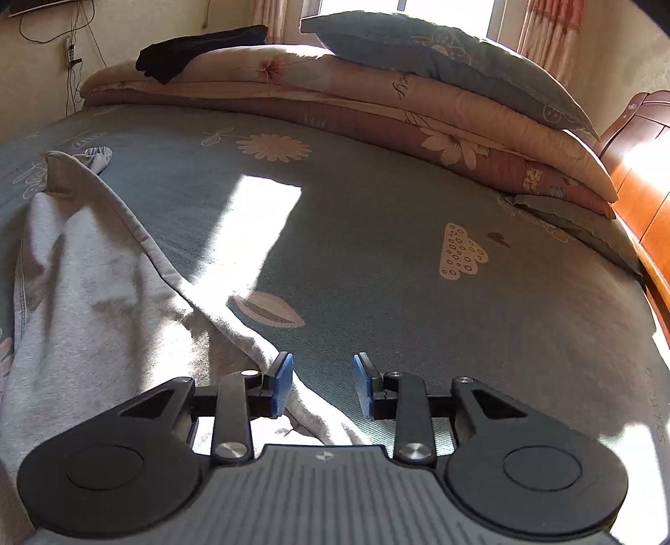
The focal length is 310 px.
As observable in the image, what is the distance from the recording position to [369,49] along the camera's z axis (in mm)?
515

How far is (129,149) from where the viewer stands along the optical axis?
0.51 metres

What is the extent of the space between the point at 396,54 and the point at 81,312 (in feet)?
2.29

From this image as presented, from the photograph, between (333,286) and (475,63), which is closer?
(333,286)

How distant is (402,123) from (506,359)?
0.56m

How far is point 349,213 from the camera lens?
407mm

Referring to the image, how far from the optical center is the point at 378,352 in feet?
0.83

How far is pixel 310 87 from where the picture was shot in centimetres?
63.3

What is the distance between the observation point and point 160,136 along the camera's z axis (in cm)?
56.4

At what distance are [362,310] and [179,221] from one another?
24.5cm

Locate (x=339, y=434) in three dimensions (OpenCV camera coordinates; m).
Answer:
(0.010, 0.095, 0.187)

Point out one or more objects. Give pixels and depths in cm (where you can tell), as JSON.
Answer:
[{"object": "black garment", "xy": [197, 50], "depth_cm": 66.0}, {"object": "grey fabric", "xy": [105, 302], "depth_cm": 24.3}, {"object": "wooden headboard", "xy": [645, 168]}, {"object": "pillow", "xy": [440, 55], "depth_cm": 48.4}, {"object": "grey-blue sheet", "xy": [419, 218], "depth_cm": 42.5}]

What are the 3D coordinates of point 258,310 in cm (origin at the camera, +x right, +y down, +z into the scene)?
(-5.6, 2.0, 26.7)

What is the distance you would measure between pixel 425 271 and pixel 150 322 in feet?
0.93

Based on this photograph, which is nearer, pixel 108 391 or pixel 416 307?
pixel 108 391

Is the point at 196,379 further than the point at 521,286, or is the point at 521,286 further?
the point at 521,286

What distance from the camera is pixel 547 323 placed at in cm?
30.8

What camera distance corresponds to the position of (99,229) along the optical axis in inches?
12.08
